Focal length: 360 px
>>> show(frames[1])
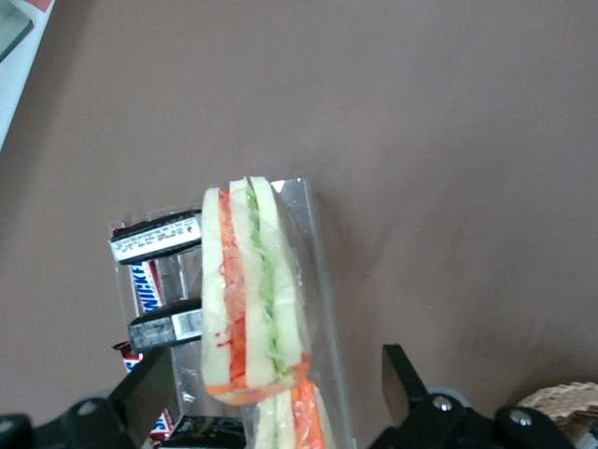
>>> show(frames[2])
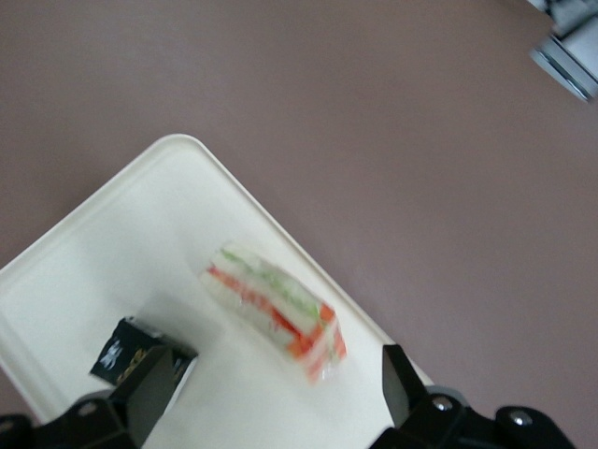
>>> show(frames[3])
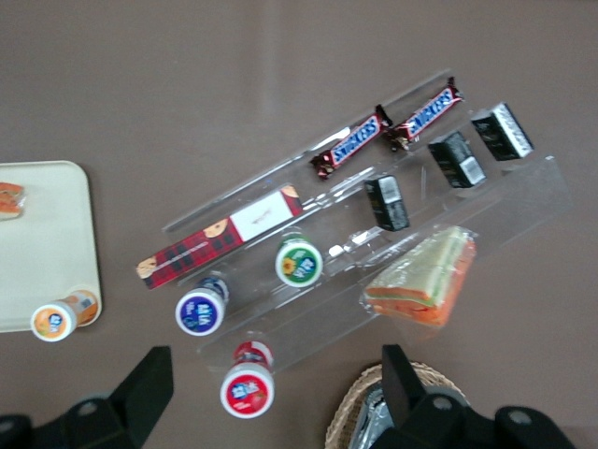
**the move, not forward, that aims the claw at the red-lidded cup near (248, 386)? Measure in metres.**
You'd go 0.049 m to the left and 0.143 m down.

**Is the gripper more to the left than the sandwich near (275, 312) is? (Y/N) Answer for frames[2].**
N

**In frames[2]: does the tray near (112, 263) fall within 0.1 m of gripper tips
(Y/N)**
N

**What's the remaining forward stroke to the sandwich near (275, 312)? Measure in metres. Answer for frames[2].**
0.100 m.

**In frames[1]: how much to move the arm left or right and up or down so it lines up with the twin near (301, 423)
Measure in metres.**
Adjust 0.008 m to the right and 0.092 m down.

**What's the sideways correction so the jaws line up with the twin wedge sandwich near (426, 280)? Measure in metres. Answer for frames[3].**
Should be 0.136 m to the right.

